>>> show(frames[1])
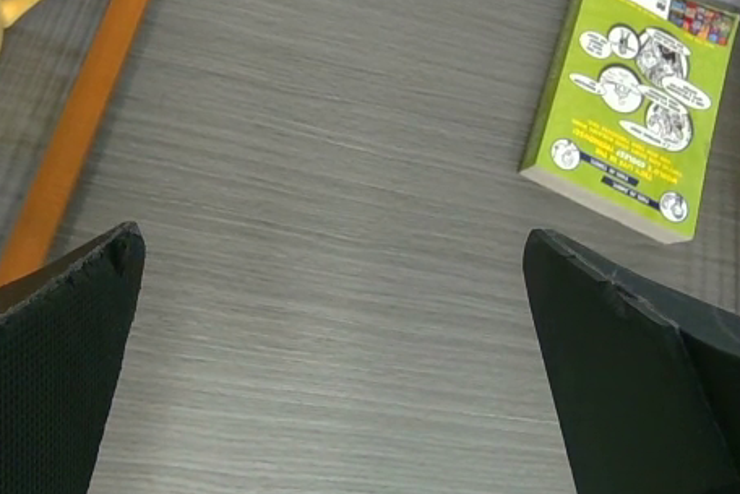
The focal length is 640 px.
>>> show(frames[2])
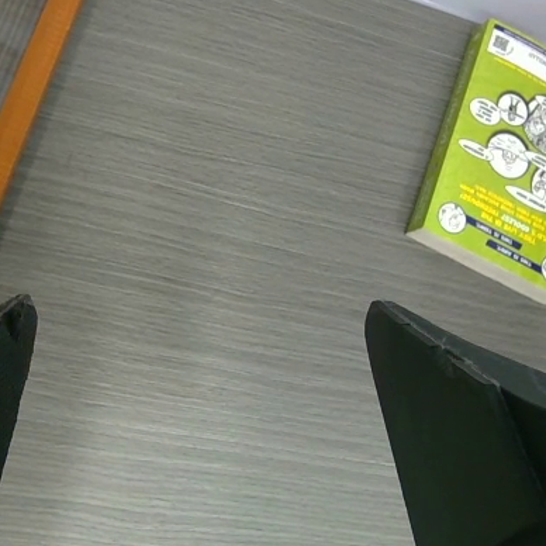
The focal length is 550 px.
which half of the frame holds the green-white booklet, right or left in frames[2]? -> Right.
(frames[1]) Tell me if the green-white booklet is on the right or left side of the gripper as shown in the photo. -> Right.
